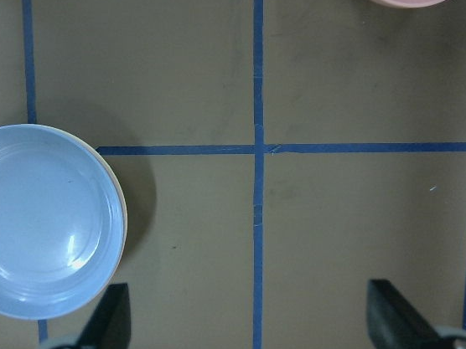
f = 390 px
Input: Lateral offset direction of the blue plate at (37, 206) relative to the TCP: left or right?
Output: left
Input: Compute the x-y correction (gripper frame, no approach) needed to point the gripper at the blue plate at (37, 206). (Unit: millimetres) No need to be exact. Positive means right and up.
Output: (-210, -34)
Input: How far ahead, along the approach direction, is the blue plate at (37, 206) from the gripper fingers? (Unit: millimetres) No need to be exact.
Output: 264
